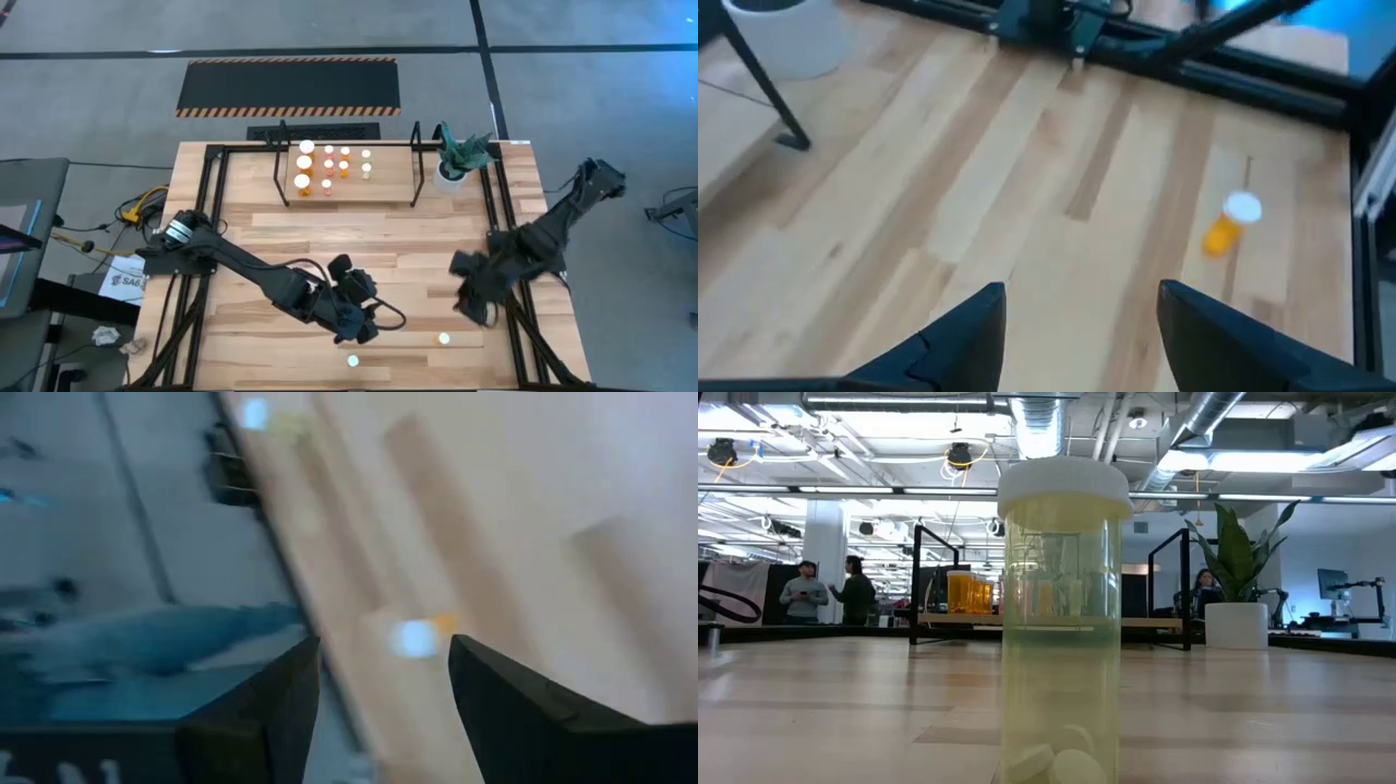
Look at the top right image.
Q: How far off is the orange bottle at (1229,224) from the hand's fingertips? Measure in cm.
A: 25.2 centimeters
